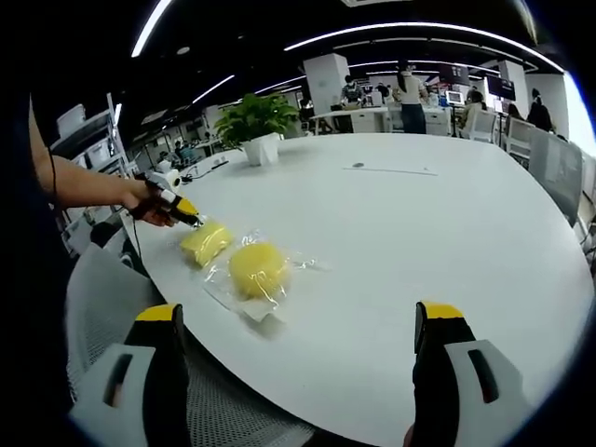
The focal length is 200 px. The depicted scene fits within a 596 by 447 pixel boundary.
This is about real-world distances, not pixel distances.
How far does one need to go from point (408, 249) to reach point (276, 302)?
20.3 centimetres

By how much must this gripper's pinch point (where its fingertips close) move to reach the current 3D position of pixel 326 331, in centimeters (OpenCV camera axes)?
(1.9, 6.8, 6.4)

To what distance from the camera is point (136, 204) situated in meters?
0.34

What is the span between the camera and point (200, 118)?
545.6cm

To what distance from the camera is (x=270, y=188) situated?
1.884 ft

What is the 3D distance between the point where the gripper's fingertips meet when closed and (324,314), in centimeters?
10.2

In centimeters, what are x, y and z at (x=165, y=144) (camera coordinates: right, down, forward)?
(-443.2, -248.7, 505.8)

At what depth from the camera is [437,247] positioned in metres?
0.24

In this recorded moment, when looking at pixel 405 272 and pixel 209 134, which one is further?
pixel 209 134

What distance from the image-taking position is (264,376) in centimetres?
15.5

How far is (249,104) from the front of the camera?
675 mm

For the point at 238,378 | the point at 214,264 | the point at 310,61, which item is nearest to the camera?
the point at 238,378

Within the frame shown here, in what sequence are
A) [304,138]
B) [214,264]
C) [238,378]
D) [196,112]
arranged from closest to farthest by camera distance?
[238,378] < [214,264] < [304,138] < [196,112]

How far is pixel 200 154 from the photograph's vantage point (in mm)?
5261

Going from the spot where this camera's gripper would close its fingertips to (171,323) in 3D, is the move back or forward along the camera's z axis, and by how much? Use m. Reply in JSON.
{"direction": "back", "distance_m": 0.058}

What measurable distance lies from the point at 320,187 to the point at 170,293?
16.61 inches

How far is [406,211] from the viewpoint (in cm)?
33.3

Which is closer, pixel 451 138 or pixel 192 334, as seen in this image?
pixel 192 334

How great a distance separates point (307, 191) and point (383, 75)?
7.09 meters

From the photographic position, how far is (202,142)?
5.12 metres

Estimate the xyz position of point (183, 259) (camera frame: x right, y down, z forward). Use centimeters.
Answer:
(-25.1, 8.6, 36.9)

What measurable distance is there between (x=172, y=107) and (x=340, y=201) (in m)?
6.72

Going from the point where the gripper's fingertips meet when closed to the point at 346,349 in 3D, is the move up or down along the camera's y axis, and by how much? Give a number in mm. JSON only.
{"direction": "down", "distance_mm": 79}

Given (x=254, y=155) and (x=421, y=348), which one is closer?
(x=421, y=348)

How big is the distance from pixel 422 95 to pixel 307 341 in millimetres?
2912

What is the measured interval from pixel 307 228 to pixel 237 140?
24.29 inches

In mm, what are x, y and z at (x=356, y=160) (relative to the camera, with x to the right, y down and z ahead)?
(194, -201, 628)
